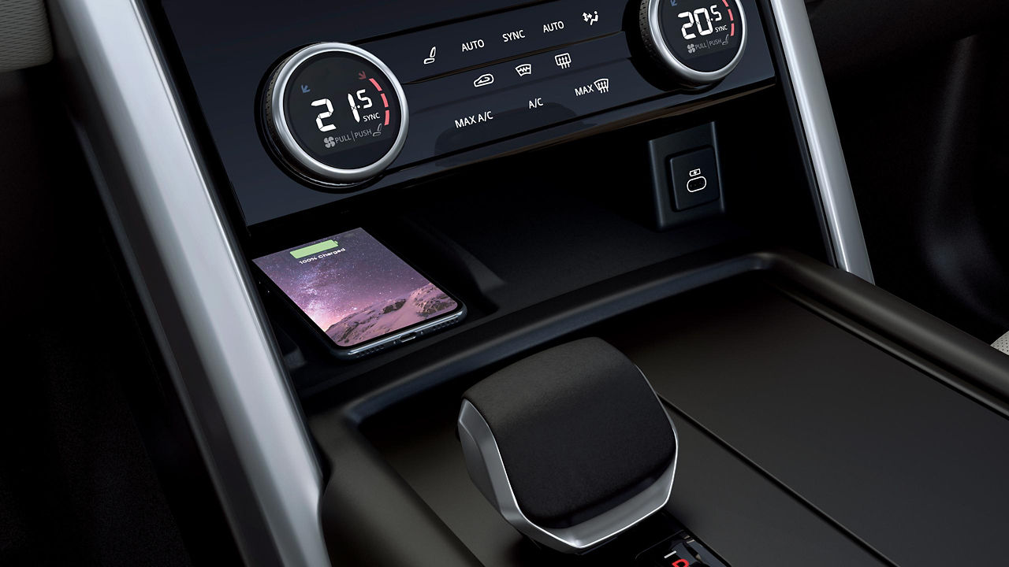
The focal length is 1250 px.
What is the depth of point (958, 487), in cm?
50.6
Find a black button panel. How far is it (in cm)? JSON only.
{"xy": [523, 97], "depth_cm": 54.8}
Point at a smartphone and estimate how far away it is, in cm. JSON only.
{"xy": [359, 293], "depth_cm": 62.8}
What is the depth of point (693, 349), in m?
0.590
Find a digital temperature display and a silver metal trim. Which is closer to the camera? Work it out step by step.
Digital temperature display: at (342, 110), depth: about 50.4 cm
Silver metal trim: at (511, 510), depth: about 45.7 cm
Comparison: 45.7 < 50.4
Answer: silver metal trim
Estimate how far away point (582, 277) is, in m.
0.635
